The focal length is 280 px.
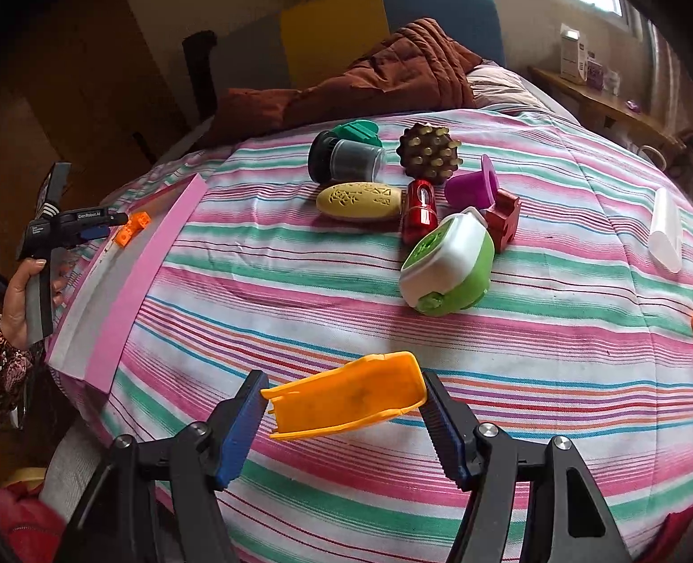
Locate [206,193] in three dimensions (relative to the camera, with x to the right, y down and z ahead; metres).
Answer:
(-0.196, -0.127, 0.336)

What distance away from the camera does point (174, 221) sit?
27.3 cm

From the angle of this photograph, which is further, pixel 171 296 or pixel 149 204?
pixel 149 204

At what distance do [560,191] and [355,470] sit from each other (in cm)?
30.9

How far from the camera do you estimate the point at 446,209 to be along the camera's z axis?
0.223 meters

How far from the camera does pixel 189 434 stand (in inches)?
2.50

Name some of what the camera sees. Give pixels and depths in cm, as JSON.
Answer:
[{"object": "spiky brown ball", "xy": [428, 152], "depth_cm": 22.0}, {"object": "green-and-white case", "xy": [446, 267], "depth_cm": 12.4}]

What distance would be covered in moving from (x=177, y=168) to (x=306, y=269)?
509 mm

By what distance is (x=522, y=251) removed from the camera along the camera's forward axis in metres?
0.178

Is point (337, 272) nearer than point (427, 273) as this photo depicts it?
No

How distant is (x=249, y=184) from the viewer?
0.314 meters

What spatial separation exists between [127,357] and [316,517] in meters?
0.208

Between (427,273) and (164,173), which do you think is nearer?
(427,273)

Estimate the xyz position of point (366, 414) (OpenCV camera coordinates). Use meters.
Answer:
(0.008, 0.053, 0.101)

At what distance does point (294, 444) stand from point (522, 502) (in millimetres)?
125

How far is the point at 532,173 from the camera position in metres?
0.235

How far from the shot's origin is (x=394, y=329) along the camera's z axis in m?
0.161

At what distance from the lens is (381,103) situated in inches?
14.73
